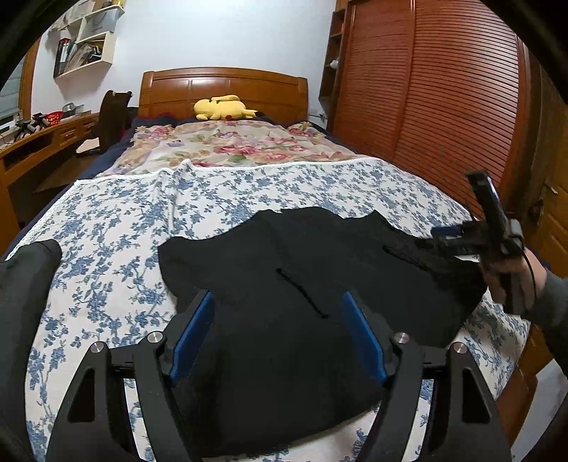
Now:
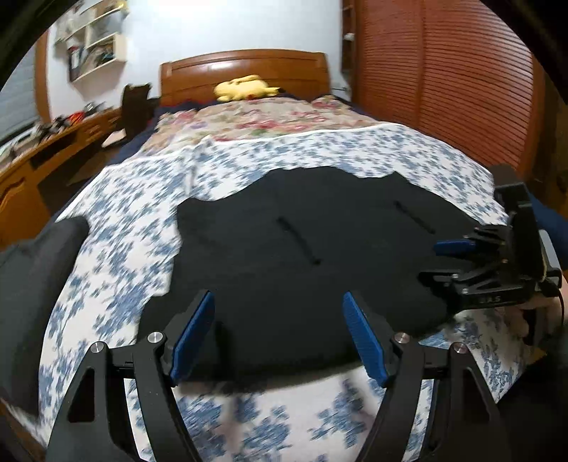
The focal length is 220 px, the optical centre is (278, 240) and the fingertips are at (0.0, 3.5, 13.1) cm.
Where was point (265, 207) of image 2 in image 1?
[258, 255]
